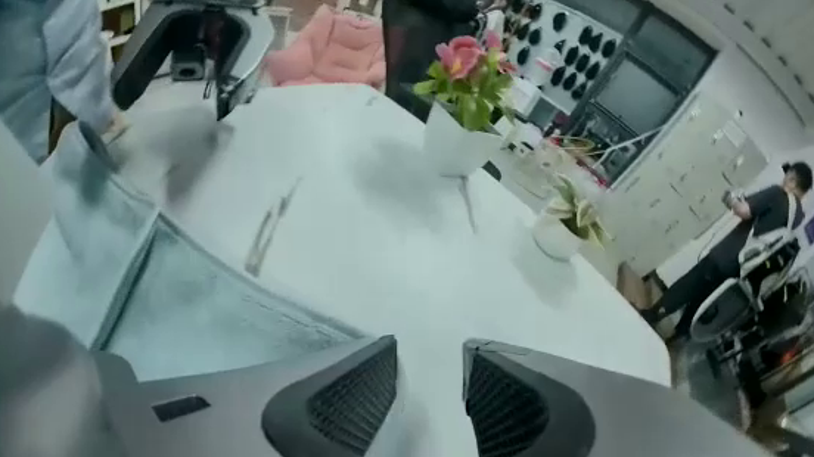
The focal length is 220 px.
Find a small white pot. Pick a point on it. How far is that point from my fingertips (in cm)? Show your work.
Where the fingertips would meet: pixel (416, 337), depth ≈ 10.7 cm
Small white pot: pixel (453, 149), depth ≈ 22.8 cm
Ahead = object depth - fingertip depth = 22.8 - 10.7 = 12.1 cm
Right of the fingertips ≈ 3.1 cm
Down from the fingertips ≈ -14.1 cm
Total distance = sqrt(ahead^2 + right^2 + down^2) = sqrt(12.1^2 + 3.1^2 + (-14.1)^2) = 18.8 cm
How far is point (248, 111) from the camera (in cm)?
21.0
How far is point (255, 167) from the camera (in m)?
0.167
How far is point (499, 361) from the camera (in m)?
0.079
